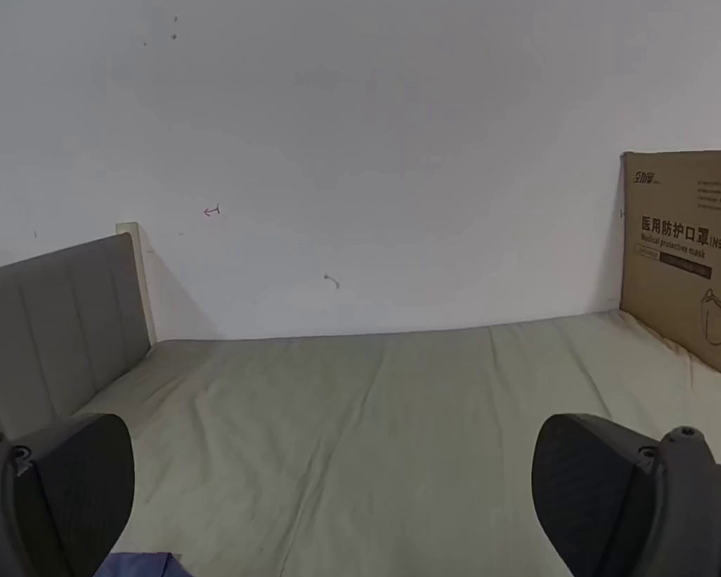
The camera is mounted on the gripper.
<question>Please give distance of the spot at column 225, row 193 from the spot at column 20, row 226. Give it in inches.</question>
<answer>Roughly 34 in.</answer>
<question>the camera and the spot at column 261, row 43 less than 60 in apart? (yes/no)</question>
<answer>Yes.</answer>
<question>Which is the far one, the spot at column 395, row 338 or the spot at column 235, row 481?</question>
<answer>The spot at column 395, row 338.</answer>
